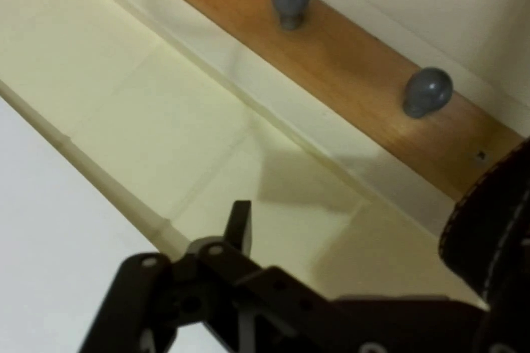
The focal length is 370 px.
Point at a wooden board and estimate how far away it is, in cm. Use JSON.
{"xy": [328, 55], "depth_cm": 20.0}
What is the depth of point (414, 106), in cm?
17.2
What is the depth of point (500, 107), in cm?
20.2
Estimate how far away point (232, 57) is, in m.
0.218
